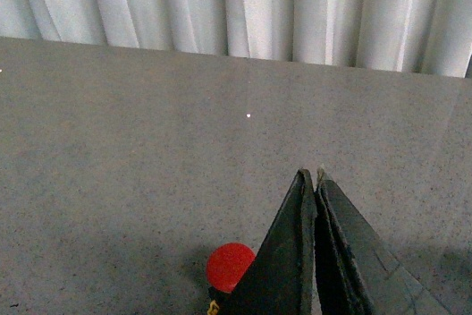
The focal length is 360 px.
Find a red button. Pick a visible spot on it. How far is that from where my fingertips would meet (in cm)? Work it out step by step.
Where the fingertips would meet: at (309, 180), depth ~ 10.2 cm
Red button: at (230, 266), depth ~ 26.4 cm
Ahead = object depth - fingertip depth = 26.4 - 10.2 = 16.2 cm
Right of the fingertips ~ -4.5 cm
Down from the fingertips ~ 9.8 cm
Total distance = sqrt(ahead**2 + right**2 + down**2) = sqrt(16.2**2 + (-4.5)**2 + 9.8**2) = 19.5 cm
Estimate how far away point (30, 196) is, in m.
0.42
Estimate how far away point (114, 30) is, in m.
0.77
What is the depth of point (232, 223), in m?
0.39
